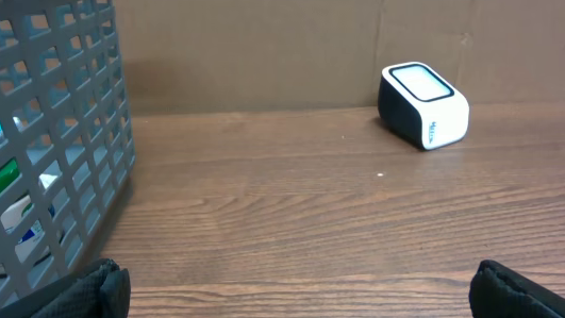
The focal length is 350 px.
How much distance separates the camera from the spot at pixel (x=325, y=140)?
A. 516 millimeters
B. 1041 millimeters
A
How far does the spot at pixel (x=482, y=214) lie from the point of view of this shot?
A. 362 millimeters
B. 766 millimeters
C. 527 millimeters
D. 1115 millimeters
A
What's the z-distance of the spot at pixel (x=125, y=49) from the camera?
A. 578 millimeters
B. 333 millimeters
A
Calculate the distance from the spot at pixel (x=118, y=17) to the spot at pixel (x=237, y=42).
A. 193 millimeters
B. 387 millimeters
A
